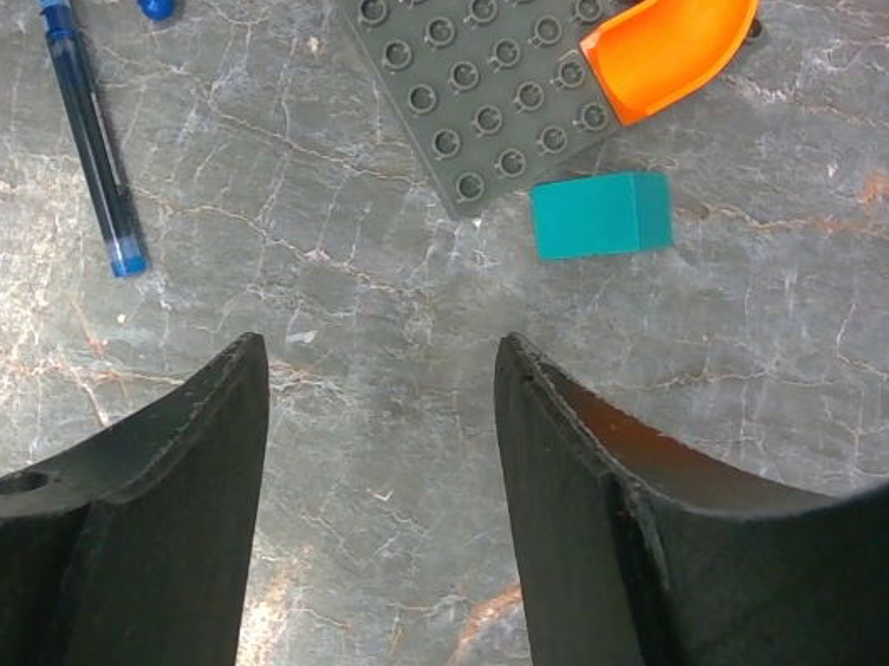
(1) Of the right or left border of the picture, which does the teal cube @ (x=599, y=213) sit nearer to?
Solution: Right.
(2) Poking the teal cube @ (x=599, y=213) so it moves away from the image's vertical centre line: left or right side?
Solution: Left.
